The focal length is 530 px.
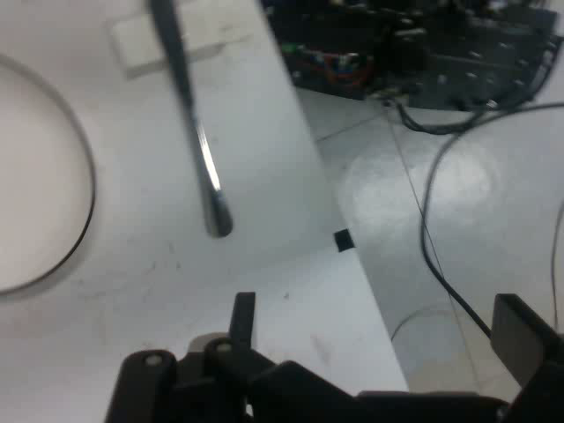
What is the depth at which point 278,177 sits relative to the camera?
422 mm

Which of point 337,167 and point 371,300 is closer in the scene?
point 371,300

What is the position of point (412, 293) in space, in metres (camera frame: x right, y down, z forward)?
(0.268, 0.169, 1.101)

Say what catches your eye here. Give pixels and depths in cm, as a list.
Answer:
- knife [207,177]: 41.6 cm
- plate [54,219]: 40.8 cm

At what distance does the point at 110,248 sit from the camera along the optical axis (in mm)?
422

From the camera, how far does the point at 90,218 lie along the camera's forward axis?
0.410 metres

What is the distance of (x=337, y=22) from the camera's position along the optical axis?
723 millimetres

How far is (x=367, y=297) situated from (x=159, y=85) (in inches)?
9.55

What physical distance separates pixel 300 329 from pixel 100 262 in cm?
17.3

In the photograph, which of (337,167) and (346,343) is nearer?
(346,343)

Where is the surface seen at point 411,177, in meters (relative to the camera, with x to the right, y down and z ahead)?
(0.249, -0.065, 1.035)

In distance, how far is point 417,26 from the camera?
0.718 m

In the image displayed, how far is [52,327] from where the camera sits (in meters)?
0.434

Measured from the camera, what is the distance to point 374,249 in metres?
1.073

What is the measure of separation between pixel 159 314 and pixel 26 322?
103mm

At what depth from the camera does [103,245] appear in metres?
0.421

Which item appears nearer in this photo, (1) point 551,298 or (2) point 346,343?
(2) point 346,343

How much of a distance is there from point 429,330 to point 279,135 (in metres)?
0.834
